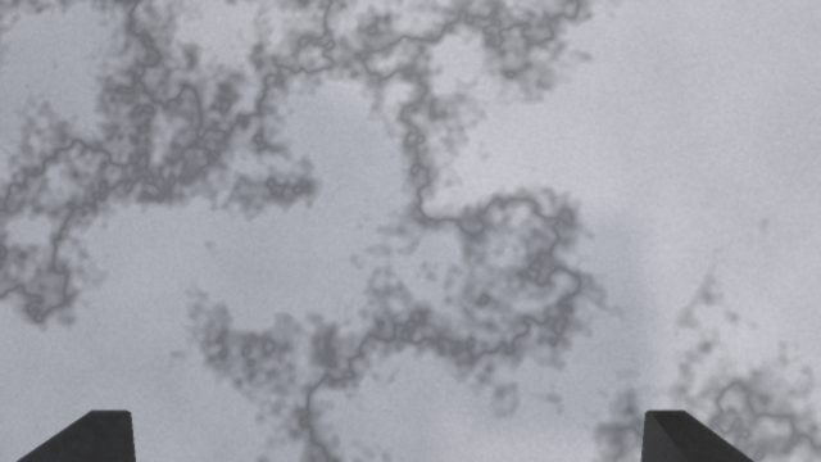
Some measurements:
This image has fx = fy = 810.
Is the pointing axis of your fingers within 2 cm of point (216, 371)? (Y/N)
N
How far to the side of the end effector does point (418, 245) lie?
0.5 cm to the right
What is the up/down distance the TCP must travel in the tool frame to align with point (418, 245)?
1.2 cm up
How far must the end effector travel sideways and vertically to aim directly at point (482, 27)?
1.7 cm to the right, 5.1 cm up
